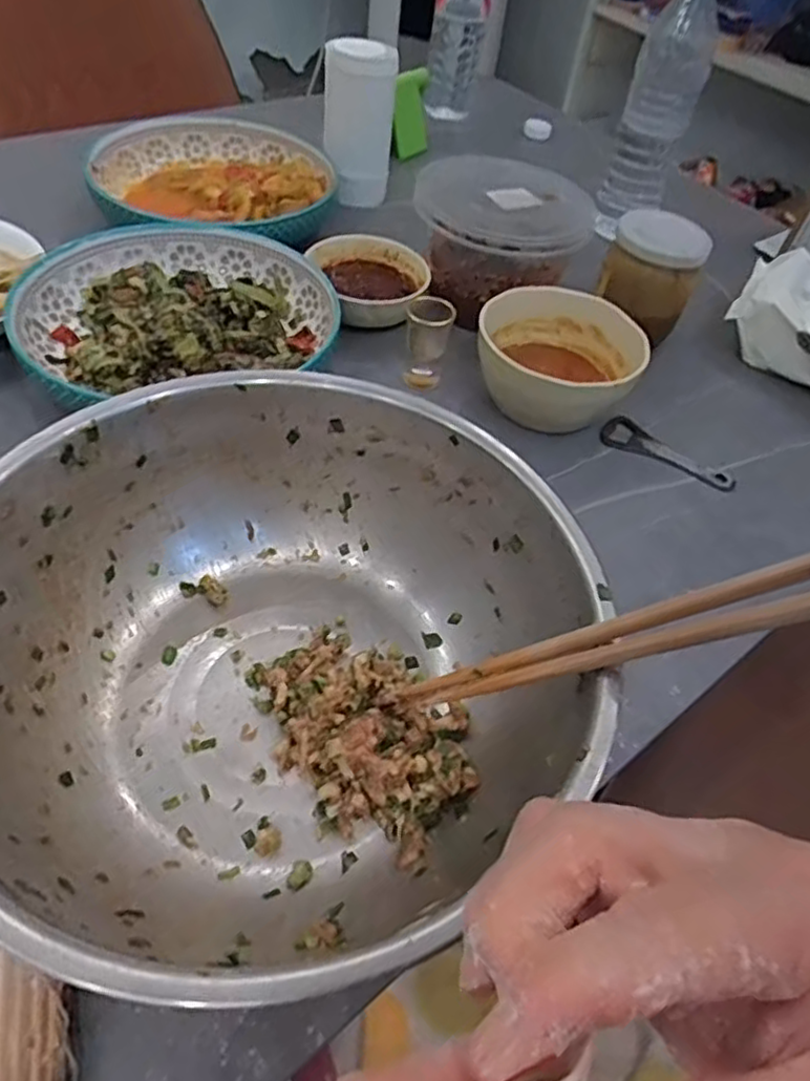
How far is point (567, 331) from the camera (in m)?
0.481
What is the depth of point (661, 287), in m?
0.531
